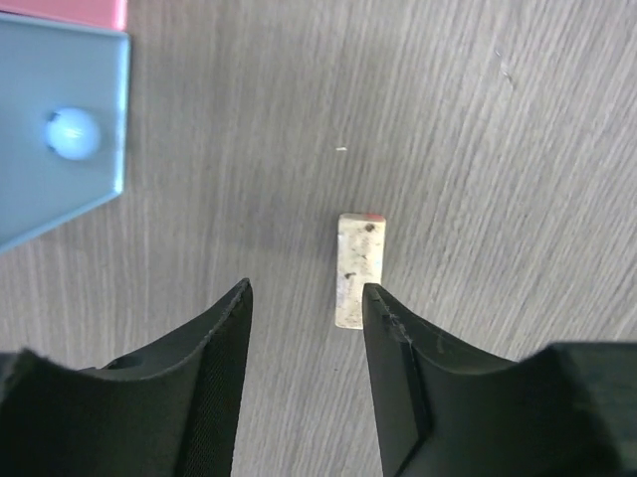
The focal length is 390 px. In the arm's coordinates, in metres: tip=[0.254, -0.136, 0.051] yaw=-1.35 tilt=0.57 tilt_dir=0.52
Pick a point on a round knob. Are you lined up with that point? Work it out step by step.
Round knob: at (74, 134)
Going straight down, the gripper lands at: (326, 251)
Gap right in the image ≈ -0.085 m
Gap up in the image ≈ 0.056 m
Image right, in the arm's axes = (cos(yaw), sin(yaw)) = (cos(-1.35), sin(-1.35)) = (0.219, -0.976)
Image up, in the arm's axes = (-sin(yaw), cos(yaw)) = (0.976, 0.219)
Move = gap right × image right + gap up × image up = -0.085 × (0.219, -0.976) + 0.056 × (0.976, 0.219) = (0.036, 0.095) m
Target = tip + move = (0.254, -0.136) + (0.036, 0.095) = (0.290, -0.041) m
Length of the move = √(0.036² + 0.095²) = 0.102 m
Lined up (within 0.02 m)? 0.102 ≥ 0.02, so no
